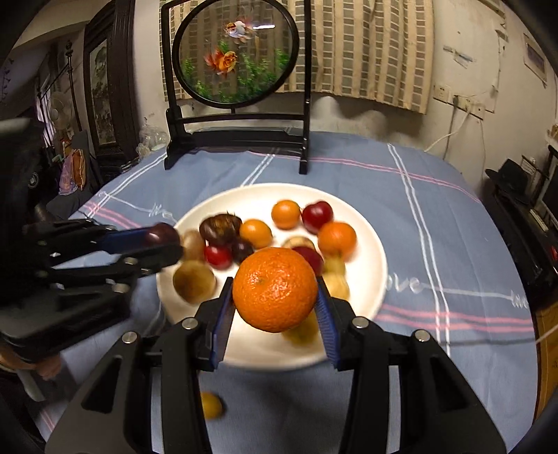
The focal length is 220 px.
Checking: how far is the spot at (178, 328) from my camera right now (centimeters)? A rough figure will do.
Roughly 7 centimeters
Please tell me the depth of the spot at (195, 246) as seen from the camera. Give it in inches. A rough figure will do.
Roughly 9 inches
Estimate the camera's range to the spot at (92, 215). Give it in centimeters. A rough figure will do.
Roughly 33 centimeters
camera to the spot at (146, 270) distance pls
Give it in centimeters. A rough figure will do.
Roughly 12 centimeters
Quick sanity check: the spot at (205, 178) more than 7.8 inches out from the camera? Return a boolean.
True
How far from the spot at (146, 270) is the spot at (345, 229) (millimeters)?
Roughly 193 millimeters
